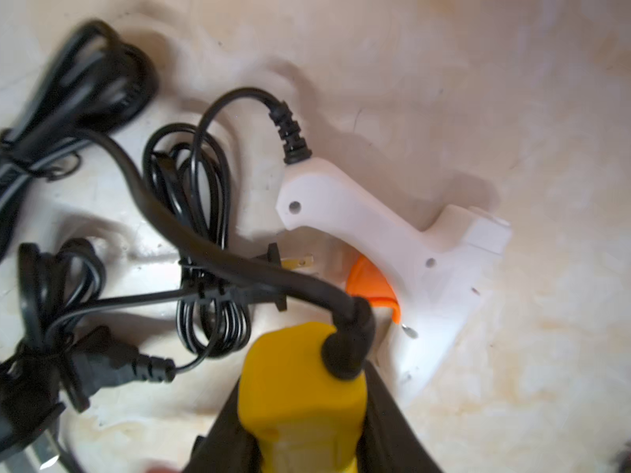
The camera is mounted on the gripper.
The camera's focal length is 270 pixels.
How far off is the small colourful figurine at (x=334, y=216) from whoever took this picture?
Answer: Small colourful figurine not visible
i need the depth for the white glue gun at (x=397, y=237)
Answer: About 114 millimeters
Work out whether the spot at (x=15, y=111) or the spot at (x=506, y=60) is the more distant one.
Answer: The spot at (x=506, y=60)
How far off is the spot at (x=26, y=116) from whoever took this picture?
Answer: About 86 millimeters
